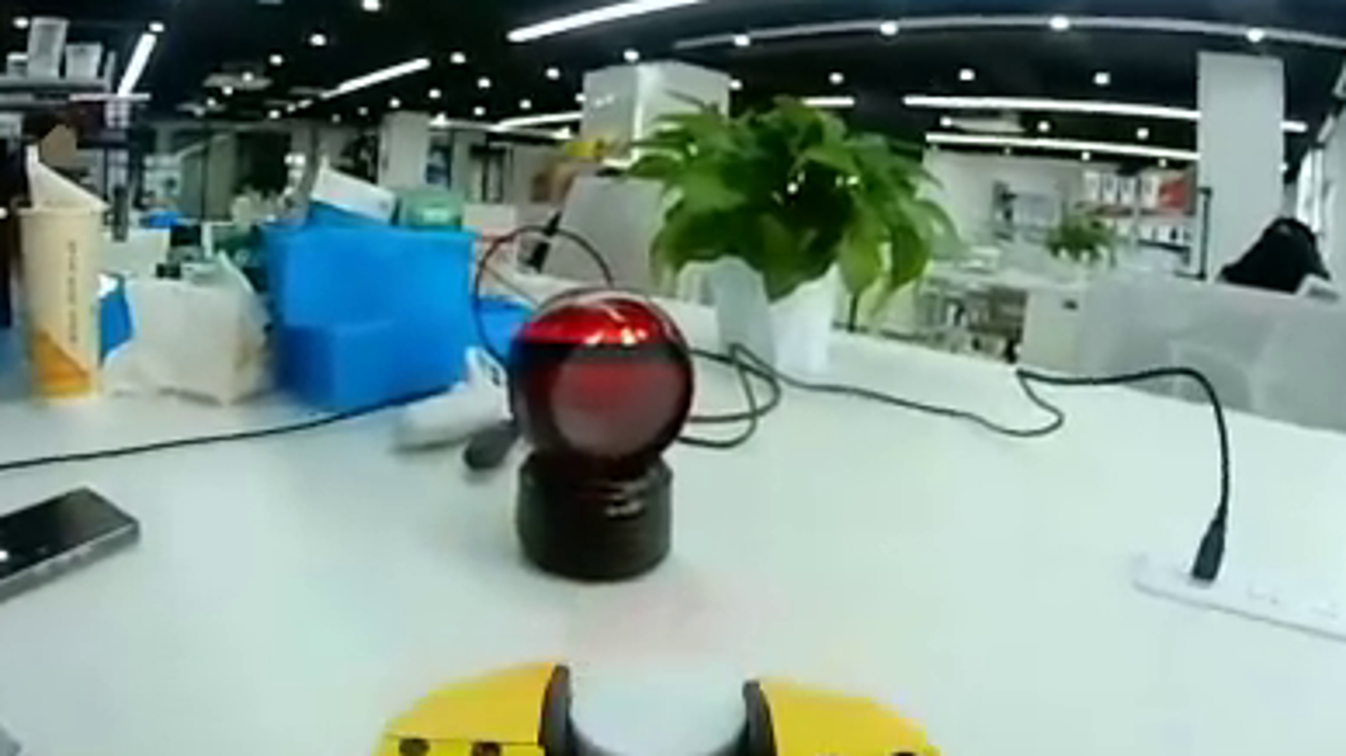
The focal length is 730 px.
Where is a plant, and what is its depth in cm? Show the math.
Position in the image: (792, 195)
Edges: (669, 203), (925, 193)
Apparent span = √((925 − 669)² + (203 − 193)²) = 256 px
Real span ≈ 28.1 cm
Distance from the camera = focal length × real span / apparent span = 730 × 28.1 / 256 = 80.1 cm
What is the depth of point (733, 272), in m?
0.830
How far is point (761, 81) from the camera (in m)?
5.290
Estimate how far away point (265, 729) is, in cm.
19.8
